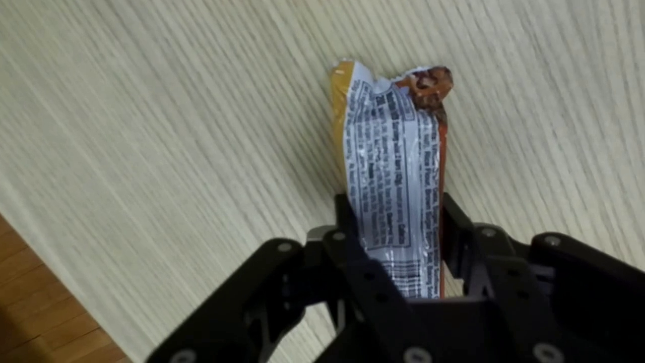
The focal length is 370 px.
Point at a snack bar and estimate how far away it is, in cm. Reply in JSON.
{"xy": [393, 152], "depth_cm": 14.3}
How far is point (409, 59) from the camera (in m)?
0.16
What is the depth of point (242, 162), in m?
0.17
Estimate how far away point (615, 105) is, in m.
0.16
